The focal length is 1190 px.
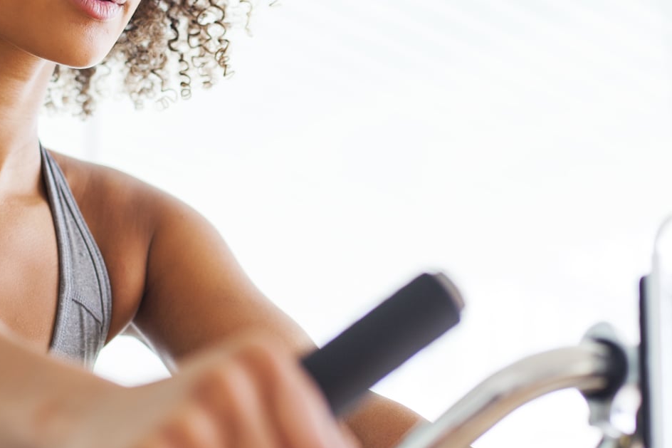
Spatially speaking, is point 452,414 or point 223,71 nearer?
point 452,414

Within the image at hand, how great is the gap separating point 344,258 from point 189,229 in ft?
9.20

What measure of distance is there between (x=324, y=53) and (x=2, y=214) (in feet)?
8.48

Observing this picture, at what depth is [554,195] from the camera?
4568 millimetres

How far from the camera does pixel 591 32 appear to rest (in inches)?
165

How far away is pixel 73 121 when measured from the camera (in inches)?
138

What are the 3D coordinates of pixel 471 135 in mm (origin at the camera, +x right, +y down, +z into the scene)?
(481, -315, 4236)

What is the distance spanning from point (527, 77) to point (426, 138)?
0.43m

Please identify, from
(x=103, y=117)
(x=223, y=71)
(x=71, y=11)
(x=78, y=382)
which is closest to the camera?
(x=78, y=382)

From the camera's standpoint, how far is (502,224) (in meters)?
4.51

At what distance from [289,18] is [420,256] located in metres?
1.07

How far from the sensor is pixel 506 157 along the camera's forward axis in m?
4.36

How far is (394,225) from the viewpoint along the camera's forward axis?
4231 mm

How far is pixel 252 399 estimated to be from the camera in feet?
1.38

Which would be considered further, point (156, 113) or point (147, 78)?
point (156, 113)

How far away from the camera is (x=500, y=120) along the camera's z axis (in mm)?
4257

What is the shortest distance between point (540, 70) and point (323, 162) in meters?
0.86

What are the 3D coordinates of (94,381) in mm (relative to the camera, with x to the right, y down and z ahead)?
(-100, 65, 493)

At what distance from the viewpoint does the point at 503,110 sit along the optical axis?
4236 millimetres

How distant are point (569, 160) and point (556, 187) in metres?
0.12

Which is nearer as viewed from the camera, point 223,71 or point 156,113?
point 223,71

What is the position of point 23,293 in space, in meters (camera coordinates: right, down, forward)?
(-0.33, 0.07, 1.26)

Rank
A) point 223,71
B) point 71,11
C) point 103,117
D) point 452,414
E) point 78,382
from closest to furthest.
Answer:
point 78,382
point 452,414
point 71,11
point 223,71
point 103,117
